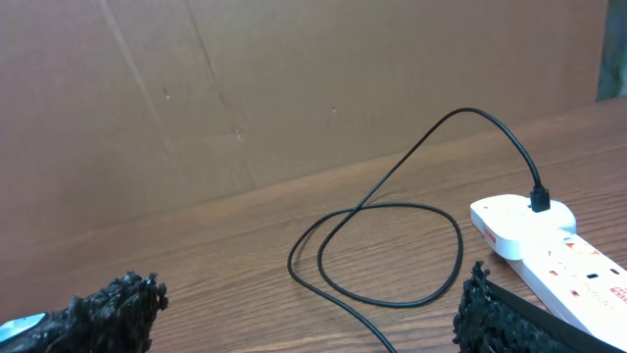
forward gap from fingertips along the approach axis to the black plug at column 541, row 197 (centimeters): 20.5
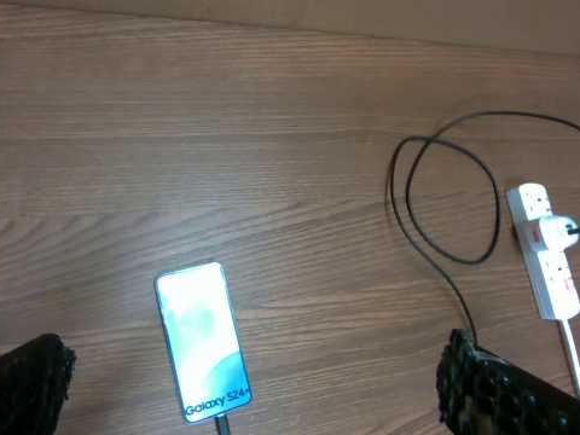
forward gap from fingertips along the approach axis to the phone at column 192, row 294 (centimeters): 28.2
